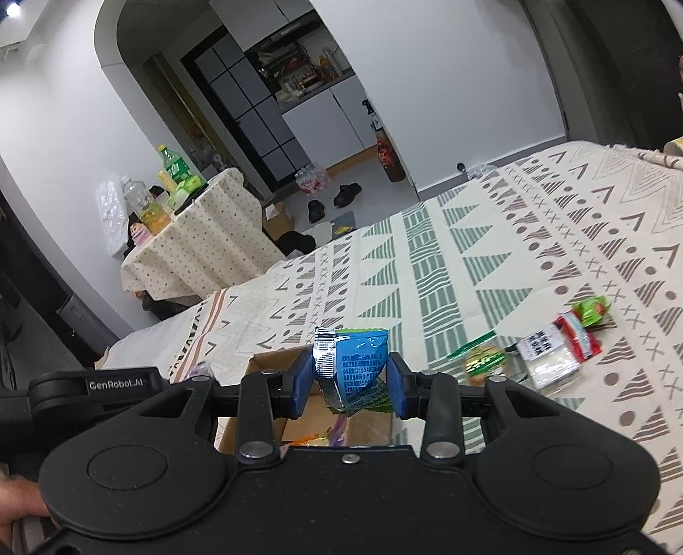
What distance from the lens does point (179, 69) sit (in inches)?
96.99

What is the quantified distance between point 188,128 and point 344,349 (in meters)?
3.544

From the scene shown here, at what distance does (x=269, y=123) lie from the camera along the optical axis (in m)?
2.922

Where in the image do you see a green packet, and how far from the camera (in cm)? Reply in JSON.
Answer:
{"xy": [591, 310], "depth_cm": 25.6}

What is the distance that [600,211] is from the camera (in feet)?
1.170

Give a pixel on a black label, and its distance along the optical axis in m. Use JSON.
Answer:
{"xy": [549, 361], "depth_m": 0.255}

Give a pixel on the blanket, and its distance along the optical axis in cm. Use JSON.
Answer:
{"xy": [555, 239], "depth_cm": 38.4}

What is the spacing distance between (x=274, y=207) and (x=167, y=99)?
1972 mm

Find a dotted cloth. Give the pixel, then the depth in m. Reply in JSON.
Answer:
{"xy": [197, 243], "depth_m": 0.904}

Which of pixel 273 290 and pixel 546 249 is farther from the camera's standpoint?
pixel 273 290

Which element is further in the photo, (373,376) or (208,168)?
(208,168)

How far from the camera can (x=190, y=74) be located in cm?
251.9

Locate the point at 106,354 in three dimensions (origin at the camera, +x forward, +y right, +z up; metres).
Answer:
(1.079, -1.083, -0.328)

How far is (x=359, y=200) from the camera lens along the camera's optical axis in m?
2.027

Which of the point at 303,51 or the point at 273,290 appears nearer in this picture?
the point at 273,290

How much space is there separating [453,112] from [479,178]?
36.55 inches

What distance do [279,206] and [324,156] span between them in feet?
2.419

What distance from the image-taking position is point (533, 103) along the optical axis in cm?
119.4

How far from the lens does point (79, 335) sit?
1.794 metres

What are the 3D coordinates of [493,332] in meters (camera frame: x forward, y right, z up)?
(0.327, 0.160, -0.058)

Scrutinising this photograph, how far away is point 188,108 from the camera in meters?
2.690
